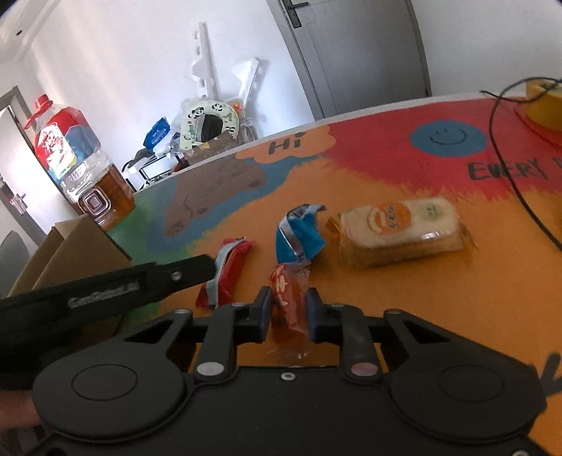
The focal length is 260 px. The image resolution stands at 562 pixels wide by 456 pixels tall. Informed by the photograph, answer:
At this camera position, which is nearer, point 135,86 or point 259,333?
point 259,333

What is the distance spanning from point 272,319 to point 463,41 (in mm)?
1372

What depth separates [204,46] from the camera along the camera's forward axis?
1333 millimetres

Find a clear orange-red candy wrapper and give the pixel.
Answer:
(290, 305)

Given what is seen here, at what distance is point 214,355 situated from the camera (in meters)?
0.062

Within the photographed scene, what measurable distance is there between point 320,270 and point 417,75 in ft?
6.043

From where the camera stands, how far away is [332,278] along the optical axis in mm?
178

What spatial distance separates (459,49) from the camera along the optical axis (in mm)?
830

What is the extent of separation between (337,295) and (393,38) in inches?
70.37

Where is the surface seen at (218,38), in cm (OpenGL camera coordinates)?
(-45.9, 125.8, -132.5)

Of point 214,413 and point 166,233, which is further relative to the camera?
point 166,233

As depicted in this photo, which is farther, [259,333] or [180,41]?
[180,41]

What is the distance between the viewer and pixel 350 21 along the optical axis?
120.6cm

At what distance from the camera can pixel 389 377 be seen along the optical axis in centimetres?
5.2

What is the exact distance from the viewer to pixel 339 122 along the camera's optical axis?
356 millimetres

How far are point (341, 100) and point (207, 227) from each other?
1.665 meters

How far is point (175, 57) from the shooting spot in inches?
55.18

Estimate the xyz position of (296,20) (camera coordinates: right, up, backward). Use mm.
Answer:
(47, 1305, -1233)
